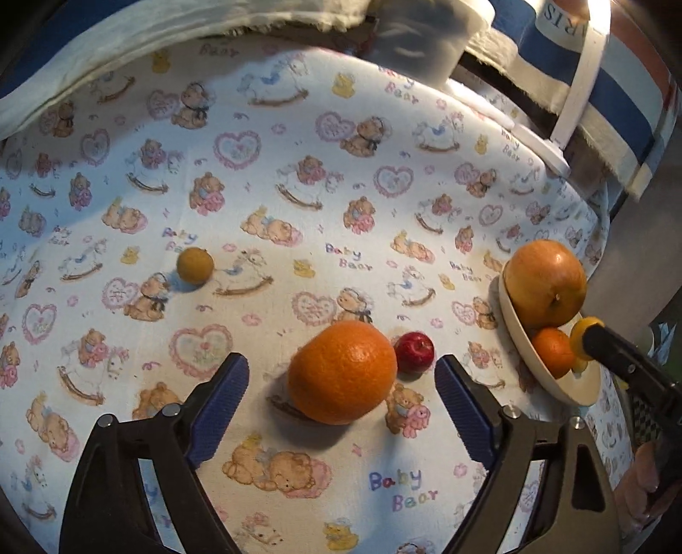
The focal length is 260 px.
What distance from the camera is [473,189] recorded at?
226 mm

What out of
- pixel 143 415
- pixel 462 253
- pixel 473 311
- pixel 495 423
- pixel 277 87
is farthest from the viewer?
pixel 462 253

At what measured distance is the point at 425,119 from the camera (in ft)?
0.543

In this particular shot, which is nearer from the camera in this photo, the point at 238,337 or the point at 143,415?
the point at 143,415

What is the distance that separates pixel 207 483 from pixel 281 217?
190mm

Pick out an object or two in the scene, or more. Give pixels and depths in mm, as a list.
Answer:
- small red fruit (414, 352): 144 mm
- orange (343, 371): 94 mm
- small dull-yellow fruit (195, 264): 137 mm

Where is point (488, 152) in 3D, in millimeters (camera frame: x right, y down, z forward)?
(138, -123, 192)

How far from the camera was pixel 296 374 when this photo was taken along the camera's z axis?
9.7 cm

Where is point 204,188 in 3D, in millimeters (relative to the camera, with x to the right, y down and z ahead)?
(-107, -76, 177)

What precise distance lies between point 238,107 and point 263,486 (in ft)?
0.728

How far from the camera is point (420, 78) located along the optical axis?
15.3cm

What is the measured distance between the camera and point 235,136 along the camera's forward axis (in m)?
0.157

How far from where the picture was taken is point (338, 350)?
0.097 m

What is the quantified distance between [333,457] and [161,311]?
12.4cm

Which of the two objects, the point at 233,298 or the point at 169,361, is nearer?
the point at 169,361

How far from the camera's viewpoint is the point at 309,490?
0.303 ft

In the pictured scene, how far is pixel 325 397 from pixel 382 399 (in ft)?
0.085

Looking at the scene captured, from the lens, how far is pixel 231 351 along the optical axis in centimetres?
12.8
